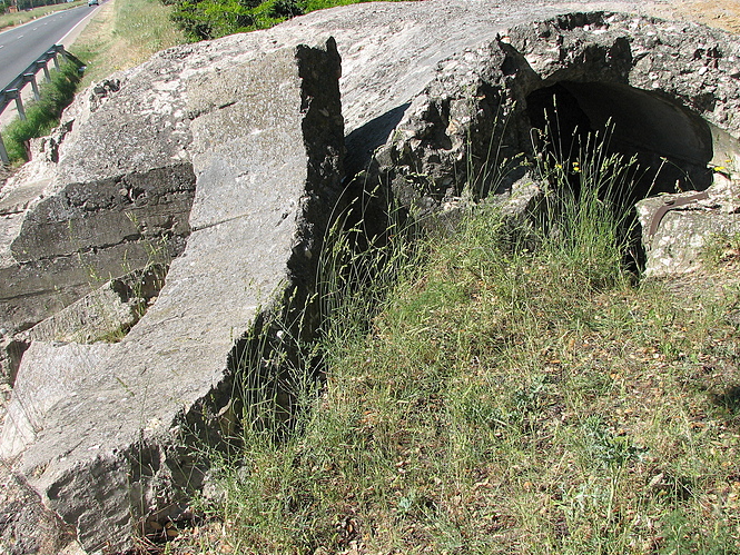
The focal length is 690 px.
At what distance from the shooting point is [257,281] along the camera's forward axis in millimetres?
3284

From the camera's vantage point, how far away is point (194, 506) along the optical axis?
2.72 m

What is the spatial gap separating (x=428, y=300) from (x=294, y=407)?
0.94 meters

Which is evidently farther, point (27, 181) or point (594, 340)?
point (27, 181)

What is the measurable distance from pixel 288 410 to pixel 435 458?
0.69 m

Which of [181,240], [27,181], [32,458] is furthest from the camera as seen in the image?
[27,181]

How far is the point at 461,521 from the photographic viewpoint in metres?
2.59

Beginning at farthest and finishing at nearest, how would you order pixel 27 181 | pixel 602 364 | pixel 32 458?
pixel 27 181
pixel 602 364
pixel 32 458

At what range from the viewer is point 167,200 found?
4.41m

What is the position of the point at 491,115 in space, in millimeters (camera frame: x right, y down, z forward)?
(766, -1027, 4378)

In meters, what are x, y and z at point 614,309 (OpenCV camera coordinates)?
(1.27, 0.17, 3.63)

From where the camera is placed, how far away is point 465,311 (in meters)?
3.60

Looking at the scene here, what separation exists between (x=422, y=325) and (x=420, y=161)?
3.84 ft

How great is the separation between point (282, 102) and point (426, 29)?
8.11 feet

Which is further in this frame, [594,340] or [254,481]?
[594,340]

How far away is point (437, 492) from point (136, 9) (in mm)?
41495

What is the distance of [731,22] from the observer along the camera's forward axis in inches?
195

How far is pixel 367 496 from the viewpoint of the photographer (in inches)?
109

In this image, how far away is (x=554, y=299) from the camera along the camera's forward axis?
3.70 meters

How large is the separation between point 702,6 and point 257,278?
13.4 feet

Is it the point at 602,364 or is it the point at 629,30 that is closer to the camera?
the point at 602,364

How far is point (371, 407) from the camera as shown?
3127 mm

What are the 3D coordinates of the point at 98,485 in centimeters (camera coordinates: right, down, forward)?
(-101, 77, 254)
